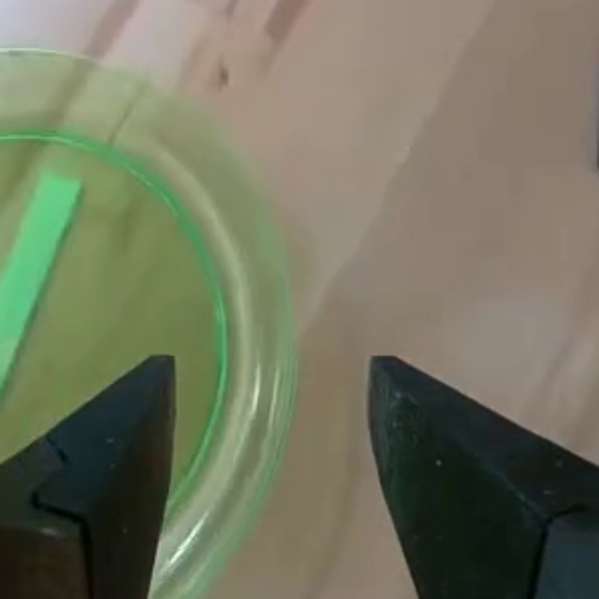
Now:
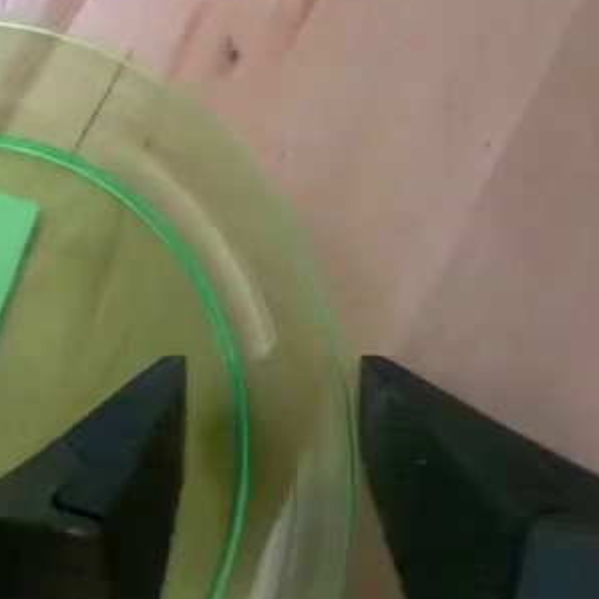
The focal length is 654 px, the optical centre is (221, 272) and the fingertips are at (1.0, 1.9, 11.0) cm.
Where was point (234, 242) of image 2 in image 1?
[221, 212]
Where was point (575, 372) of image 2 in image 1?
[442, 309]
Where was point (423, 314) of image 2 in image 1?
[348, 267]
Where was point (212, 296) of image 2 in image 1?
[205, 249]
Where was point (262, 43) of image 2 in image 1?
[245, 70]
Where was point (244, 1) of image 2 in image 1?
[232, 39]
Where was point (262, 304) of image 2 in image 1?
[240, 257]
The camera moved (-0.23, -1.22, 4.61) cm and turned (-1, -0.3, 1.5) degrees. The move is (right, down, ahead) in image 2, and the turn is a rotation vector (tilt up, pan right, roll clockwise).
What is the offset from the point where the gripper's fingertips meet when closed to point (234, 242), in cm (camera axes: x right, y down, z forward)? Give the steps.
In image 1: (221, 212)
Lens distortion: small
With the camera's turn undone = (221, 212) rotated by (1, 0.3, -1.5) degrees = (223, 200)
Parallax in y = 200 - 242 = -42 px
Pixels from centre = 200 - 272 = -72 px
Depth = (focal length * move down - pixels from centre * move ahead) / parallax = (654 * (-1.22) - (-72) * 4.61) / (-42) = (-797.88 - (-331.92)) / (-42) = -465.96 / (-42) = 11.1 cm
Right of the camera = (x - centre x) * depth / focal length = (234 - 221) * 11.1 / 654 = 0.2 cm
Down from the camera = (y - centre y) * depth / focal length = (242 - 272) * 11.1 / 654 = -0.5 cm
Offset = (right, down, depth) - fingertips = (0.2, -0.5, 11.1) - (1.0, 1.9, 11.0) = (-0.8, -2.4, 0.1) cm
Between the fingers? no
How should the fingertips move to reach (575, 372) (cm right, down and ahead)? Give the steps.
In image 1: (442, 309)
Lens distortion: small
With the camera's turn undone = (442, 309) rotated by (1, 0.3, -1.5) degrees = (446, 292)
Parallax in x = 446 - 575 = -129 px
Pixels from centre = 446 - 221 = 225 px
Depth = (focal length * move right - pixels from centre * move ahead) / parallax = (654 * (-0.23) - 225 * 4.61) / (-129) = (-150.42 - 1037.25) / (-129) = -1187.67 / (-129) = 9.2 cm
Right of the camera = (x - centre x) * depth / focal length = (575 - 221) * 9.2 / 654 = 5.0 cm
Down from the camera = (y - centre y) * depth / focal length = (372 - 272) * 9.2 / 654 = 1.4 cm
Offset = (right, down, depth) - fingertips = (5.0, 1.4, 9.2) - (1.0, 1.9, 11.0) = (4.0, -0.5, -1.8) cm
Between the fingers? maybe
